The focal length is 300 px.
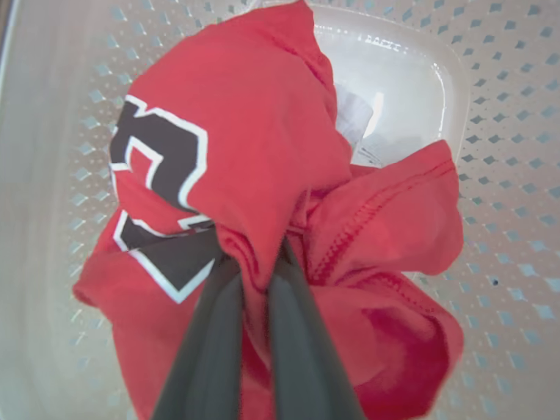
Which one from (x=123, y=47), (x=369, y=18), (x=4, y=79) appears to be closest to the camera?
(x=4, y=79)

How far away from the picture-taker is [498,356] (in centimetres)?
12.6

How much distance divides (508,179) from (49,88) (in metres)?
0.213

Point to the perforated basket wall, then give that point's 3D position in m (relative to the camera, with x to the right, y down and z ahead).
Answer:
[545,170], at (0.108, -0.016, 0.123)

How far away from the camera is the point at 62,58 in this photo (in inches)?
4.85

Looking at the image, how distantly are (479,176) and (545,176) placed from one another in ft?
0.118

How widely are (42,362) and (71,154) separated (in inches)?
4.28

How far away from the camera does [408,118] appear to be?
0.690 ft

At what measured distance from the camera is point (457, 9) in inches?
6.07

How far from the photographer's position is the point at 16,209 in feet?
0.412

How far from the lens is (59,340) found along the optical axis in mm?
156

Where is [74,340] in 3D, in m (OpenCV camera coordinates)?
(-0.117, 0.075, 0.163)

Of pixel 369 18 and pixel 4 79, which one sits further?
pixel 369 18

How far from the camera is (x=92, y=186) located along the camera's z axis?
166 millimetres

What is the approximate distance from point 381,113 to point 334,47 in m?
0.057

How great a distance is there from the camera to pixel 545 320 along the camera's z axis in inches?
4.45

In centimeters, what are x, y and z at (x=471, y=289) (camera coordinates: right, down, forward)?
(9.2, 3.8, 14.8)

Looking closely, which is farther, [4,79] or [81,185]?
[81,185]
